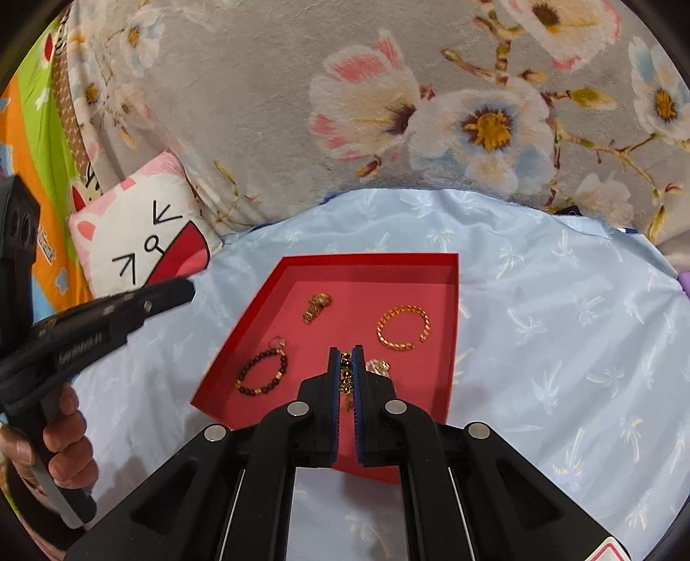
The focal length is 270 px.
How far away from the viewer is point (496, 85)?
0.687 feet

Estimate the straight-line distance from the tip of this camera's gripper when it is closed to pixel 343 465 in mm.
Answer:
136

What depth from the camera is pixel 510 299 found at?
10.34 inches

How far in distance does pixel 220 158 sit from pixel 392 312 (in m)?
0.433

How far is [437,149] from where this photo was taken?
324mm

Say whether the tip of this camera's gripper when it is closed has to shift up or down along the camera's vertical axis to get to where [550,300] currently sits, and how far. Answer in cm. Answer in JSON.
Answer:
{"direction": "up", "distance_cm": 2.5}

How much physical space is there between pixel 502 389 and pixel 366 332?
16.1 cm

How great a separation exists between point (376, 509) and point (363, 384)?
159mm

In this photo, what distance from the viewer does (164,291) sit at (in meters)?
0.130

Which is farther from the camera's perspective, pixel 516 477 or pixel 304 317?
pixel 304 317

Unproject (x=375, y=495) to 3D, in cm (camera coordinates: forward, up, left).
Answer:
(17.1, -16.8, -2.4)

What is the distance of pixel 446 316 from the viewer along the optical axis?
0.283 m

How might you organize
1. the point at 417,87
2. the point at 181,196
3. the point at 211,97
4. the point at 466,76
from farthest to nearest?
1. the point at 181,196
2. the point at 211,97
3. the point at 417,87
4. the point at 466,76

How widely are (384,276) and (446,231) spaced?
0.112 metres

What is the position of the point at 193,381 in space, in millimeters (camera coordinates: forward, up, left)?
(310, -126, 212)

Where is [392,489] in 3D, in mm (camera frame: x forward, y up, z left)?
(172, -163, -38)

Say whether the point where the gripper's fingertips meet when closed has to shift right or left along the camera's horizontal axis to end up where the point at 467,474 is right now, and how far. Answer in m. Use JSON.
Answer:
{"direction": "right", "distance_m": 0.034}

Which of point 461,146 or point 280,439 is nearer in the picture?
point 280,439

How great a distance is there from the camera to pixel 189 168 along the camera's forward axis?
507mm

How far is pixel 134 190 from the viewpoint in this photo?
0.433 meters

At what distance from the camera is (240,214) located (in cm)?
55.7

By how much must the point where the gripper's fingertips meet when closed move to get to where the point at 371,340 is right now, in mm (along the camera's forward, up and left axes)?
(161, -19, -27)

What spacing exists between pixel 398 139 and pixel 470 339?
0.282 m

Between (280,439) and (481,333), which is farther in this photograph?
(481,333)

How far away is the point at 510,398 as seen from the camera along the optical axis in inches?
7.70

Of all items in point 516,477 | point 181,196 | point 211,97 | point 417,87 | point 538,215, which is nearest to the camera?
point 516,477

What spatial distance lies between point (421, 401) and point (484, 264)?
18.2 cm
